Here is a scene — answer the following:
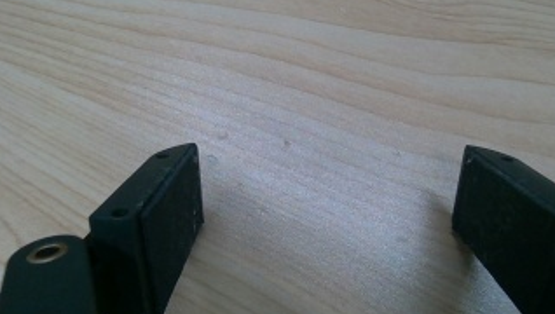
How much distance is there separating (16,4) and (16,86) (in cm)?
4.2

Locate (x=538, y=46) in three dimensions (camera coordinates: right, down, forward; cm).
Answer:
(9.2, -3.9, 12.8)

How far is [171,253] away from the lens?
75 mm

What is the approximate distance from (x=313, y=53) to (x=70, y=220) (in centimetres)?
9.1

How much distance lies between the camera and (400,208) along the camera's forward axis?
0.342 feet

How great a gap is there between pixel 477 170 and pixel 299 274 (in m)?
0.050

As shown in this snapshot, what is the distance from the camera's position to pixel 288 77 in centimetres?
12.7

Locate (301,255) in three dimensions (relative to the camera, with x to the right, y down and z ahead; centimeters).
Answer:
(0.6, 2.6, 10.0)

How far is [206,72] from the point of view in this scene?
130 mm

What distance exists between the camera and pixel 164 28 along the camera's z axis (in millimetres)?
141

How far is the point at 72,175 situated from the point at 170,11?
0.070 m

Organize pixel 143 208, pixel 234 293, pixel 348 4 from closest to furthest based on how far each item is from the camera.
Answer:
pixel 143 208, pixel 234 293, pixel 348 4

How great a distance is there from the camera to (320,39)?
0.135 m

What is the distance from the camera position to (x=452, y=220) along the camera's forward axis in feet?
0.329

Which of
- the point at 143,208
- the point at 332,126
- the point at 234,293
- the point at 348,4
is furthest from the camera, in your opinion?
the point at 348,4

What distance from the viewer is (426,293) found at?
9.4cm

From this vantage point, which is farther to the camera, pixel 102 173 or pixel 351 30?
pixel 351 30

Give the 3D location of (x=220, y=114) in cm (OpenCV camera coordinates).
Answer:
(-1.8, -1.4, 12.2)

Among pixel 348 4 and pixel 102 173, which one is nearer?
pixel 102 173

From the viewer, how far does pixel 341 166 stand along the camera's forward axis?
11.1 cm

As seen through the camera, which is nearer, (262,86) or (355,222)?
(355,222)

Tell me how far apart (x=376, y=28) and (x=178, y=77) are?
0.072 metres
